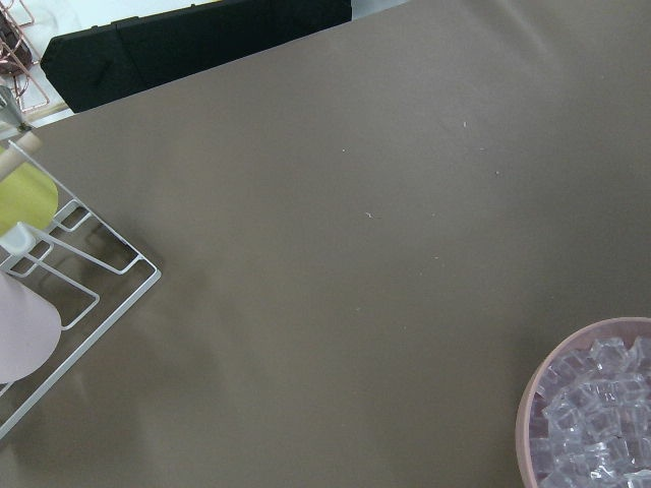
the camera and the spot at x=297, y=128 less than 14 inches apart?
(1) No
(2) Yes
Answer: 1
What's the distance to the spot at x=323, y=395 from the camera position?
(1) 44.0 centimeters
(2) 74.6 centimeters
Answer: 1
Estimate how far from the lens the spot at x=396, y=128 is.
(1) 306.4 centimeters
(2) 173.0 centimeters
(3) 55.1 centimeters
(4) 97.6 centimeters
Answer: 3
